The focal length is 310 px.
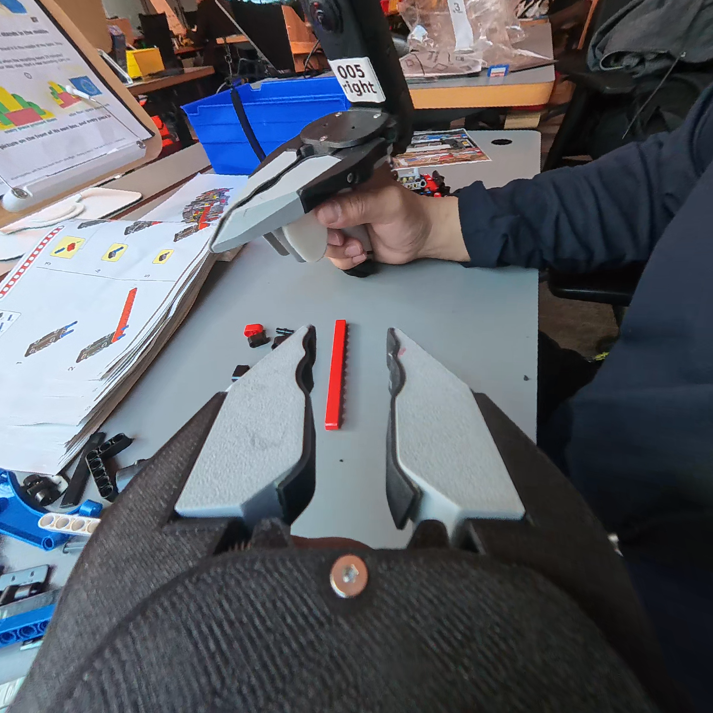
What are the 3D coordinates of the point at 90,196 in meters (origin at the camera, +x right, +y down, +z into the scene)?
(-0.466, -0.280, 0.542)

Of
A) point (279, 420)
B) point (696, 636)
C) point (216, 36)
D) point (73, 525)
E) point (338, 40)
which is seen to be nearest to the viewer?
point (279, 420)

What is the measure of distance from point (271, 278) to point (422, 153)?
16.66 inches

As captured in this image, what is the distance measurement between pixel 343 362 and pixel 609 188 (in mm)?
275

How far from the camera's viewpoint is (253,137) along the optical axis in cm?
35.0

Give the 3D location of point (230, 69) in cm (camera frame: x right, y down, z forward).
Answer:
(-117.4, -266.1, 289.7)

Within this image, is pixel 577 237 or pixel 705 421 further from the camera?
pixel 577 237

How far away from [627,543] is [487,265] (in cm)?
23.0

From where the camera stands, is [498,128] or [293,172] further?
[498,128]

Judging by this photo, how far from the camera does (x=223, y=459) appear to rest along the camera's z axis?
73 mm

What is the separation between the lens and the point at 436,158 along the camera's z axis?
0.538m

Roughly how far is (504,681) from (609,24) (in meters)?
1.386

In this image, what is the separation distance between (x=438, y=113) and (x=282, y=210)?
63.7 centimetres

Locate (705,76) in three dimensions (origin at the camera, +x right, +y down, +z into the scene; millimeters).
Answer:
(843, -676, 771)

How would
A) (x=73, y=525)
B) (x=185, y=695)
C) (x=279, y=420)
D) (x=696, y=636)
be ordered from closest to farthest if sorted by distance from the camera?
(x=185, y=695) → (x=279, y=420) → (x=696, y=636) → (x=73, y=525)

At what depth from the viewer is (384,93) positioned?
0.727ft

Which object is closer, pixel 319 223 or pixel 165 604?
pixel 165 604

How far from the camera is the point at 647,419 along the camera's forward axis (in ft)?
0.471

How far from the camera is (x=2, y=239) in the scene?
1.459ft

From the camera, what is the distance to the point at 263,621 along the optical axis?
0.045m

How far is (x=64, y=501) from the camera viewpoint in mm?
178

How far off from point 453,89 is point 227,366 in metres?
0.678

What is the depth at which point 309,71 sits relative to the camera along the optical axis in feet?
2.840
